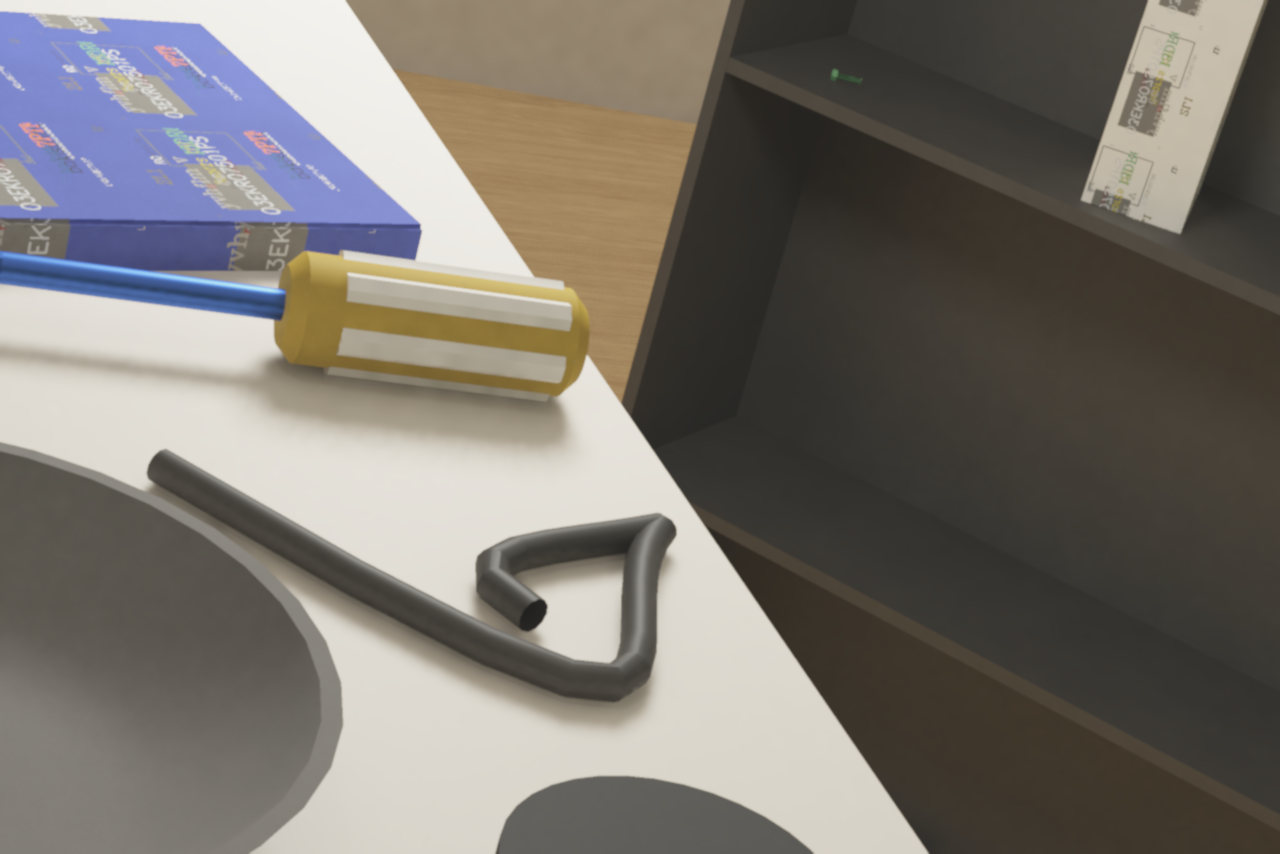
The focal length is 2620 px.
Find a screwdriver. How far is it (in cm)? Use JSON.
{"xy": [372, 317], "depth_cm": 49.2}
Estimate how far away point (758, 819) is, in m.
0.228
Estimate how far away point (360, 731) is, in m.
0.391
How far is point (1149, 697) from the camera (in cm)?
163.9
